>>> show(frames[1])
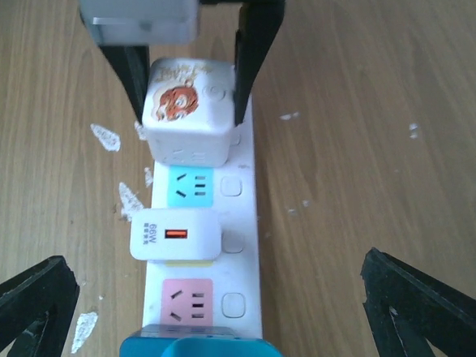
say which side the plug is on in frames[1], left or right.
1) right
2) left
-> 2) left
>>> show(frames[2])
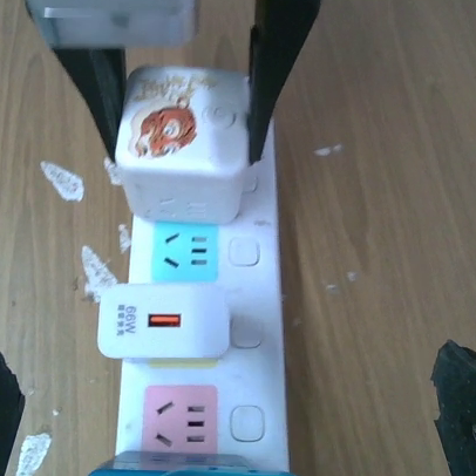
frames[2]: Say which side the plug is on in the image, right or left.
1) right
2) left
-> 2) left
